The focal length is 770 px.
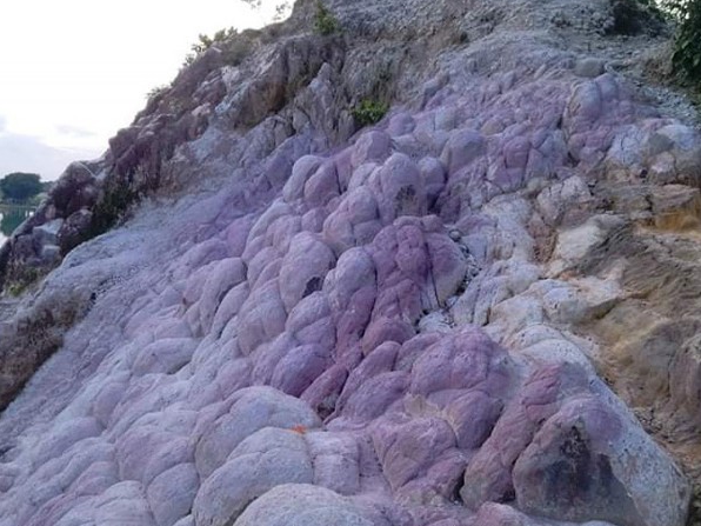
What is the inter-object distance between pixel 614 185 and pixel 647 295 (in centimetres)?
202

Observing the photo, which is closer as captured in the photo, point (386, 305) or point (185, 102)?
point (386, 305)

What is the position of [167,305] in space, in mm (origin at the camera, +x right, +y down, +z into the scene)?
(-2680, 619, 11079)

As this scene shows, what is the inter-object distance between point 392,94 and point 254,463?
9065 mm

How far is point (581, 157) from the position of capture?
29.0 feet

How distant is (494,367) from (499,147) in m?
4.14

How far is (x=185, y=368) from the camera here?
9.14 meters

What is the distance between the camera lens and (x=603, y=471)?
4938 millimetres

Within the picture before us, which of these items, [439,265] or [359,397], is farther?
[439,265]

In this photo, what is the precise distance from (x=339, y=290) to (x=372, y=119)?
5.55 m

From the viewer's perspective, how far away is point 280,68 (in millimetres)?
14978

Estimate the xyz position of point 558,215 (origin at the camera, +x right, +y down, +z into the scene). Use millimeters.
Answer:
(2147, -485, 8142)

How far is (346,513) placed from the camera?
16.3ft

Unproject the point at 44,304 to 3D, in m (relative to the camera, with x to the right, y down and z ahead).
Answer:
(-5.22, 0.70, 12.76)

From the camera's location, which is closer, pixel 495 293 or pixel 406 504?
pixel 406 504

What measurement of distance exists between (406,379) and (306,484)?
56.4 inches

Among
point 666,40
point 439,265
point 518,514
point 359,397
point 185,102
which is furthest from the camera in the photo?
point 185,102

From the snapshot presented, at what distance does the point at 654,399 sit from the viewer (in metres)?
5.71

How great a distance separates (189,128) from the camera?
15498mm

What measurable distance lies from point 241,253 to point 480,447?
19.5ft

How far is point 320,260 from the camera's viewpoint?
8.77 m

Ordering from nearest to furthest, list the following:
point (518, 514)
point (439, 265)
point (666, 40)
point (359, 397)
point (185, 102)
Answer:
point (518, 514) < point (359, 397) < point (439, 265) < point (666, 40) < point (185, 102)

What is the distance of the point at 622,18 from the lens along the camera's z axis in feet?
42.3
